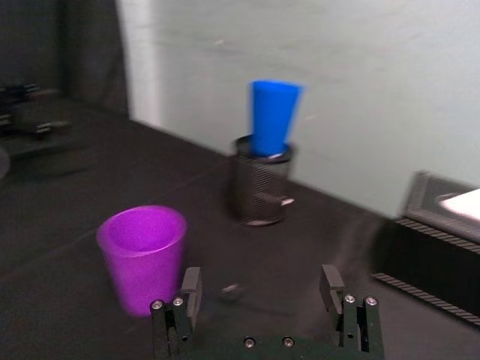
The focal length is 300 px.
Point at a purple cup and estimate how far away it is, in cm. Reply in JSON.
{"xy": [140, 240], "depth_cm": 27.8}
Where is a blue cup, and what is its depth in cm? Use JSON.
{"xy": [274, 97], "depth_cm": 33.1}
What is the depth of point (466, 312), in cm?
27.9
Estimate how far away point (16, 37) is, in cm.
71.2
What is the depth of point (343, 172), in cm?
74.9
